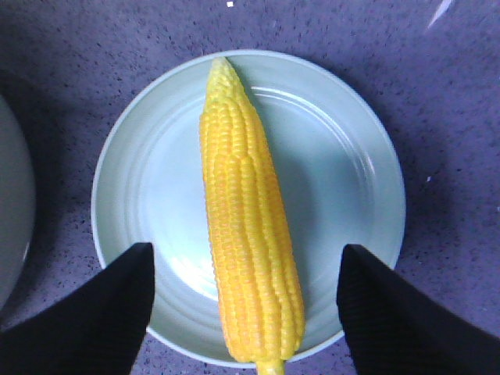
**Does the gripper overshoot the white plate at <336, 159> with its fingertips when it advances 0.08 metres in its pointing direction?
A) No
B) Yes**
A)

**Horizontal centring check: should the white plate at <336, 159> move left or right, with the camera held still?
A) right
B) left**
B)

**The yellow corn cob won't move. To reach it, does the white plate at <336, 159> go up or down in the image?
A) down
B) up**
A)

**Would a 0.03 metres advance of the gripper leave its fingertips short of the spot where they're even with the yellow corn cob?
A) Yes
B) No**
A)

